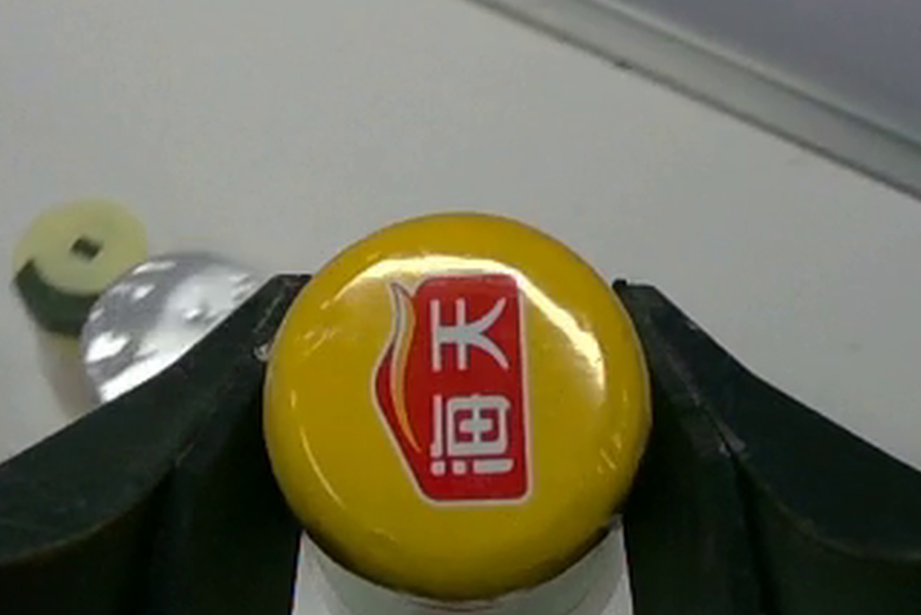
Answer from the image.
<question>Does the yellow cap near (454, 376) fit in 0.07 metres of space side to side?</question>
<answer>yes</answer>
